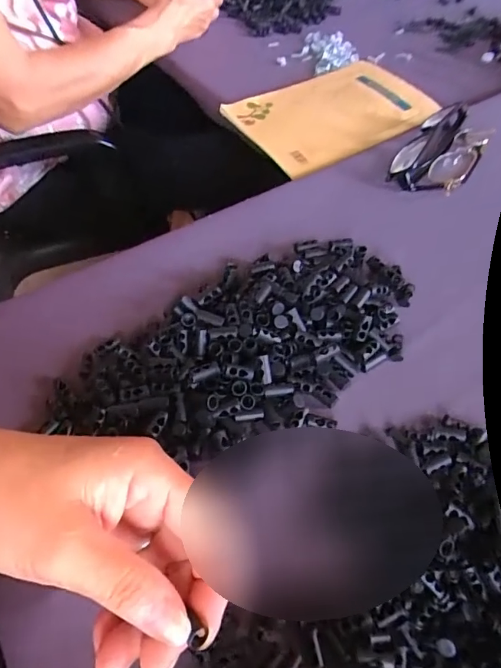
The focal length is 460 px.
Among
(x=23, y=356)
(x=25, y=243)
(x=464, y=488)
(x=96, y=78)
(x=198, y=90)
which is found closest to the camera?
(x=464, y=488)

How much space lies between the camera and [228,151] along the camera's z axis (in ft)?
2.218

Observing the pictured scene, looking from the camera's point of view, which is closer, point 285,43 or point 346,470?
point 346,470

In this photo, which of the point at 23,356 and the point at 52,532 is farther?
the point at 23,356

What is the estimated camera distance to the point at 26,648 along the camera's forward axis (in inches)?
8.74

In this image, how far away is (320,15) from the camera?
69.3 centimetres

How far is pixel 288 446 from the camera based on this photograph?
0.283 m

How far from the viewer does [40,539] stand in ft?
0.559

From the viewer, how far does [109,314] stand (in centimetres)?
33.6

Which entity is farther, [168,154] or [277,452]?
[168,154]

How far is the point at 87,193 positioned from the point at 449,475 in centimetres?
62.5

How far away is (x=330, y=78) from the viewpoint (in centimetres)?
55.9

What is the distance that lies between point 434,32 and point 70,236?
0.621 m

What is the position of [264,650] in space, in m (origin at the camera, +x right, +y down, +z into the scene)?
(0.006, 0.151, 0.223)

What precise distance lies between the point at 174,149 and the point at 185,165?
2.8cm

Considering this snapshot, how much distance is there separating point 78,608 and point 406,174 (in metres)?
0.406

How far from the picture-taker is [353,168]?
1.475 feet

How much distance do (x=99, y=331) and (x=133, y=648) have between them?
7.88 inches

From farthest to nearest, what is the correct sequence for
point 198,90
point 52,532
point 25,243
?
point 25,243 > point 198,90 > point 52,532

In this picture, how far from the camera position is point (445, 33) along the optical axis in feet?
2.238

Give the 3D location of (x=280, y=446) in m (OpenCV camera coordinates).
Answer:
(0.018, 0.068, 0.282)

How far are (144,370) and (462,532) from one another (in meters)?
0.201

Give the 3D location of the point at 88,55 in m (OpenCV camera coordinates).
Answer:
(-0.183, -0.314, 0.516)
